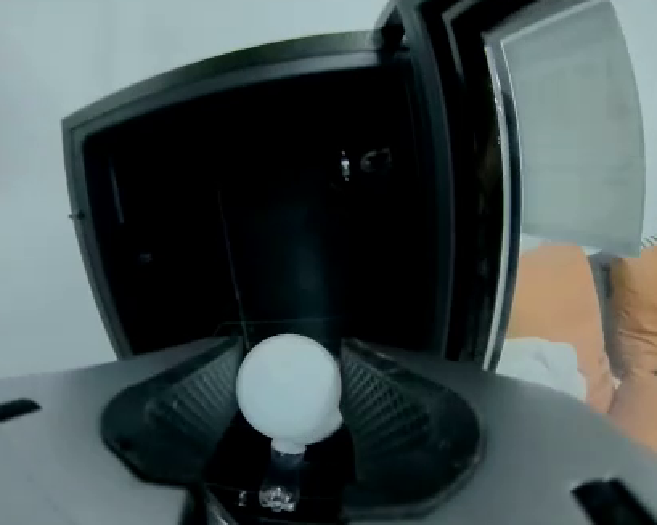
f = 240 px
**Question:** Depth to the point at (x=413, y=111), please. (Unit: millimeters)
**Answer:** 160 millimeters

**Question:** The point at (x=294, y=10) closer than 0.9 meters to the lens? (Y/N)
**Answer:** Y

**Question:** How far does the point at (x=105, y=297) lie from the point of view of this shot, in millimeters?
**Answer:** 210 millimeters

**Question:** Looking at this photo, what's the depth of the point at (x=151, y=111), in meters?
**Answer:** 0.152 meters

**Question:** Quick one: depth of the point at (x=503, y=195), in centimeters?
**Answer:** 12.3 centimeters

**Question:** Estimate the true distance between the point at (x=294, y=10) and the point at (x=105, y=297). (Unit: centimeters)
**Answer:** 65.8 centimeters

